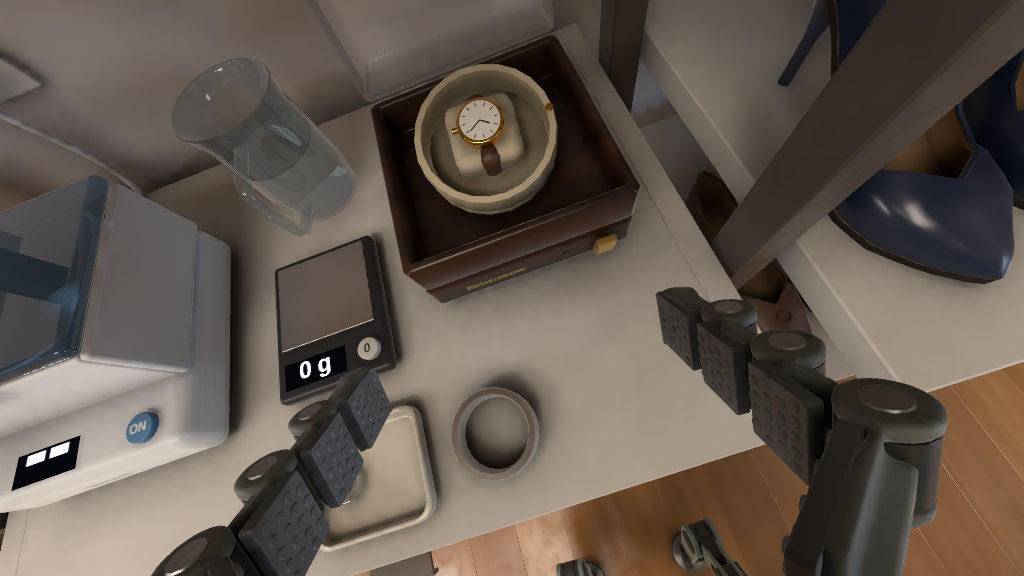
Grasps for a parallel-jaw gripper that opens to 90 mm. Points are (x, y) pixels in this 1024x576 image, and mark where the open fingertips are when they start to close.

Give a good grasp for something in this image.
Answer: [[493, 375], [505, 495]]

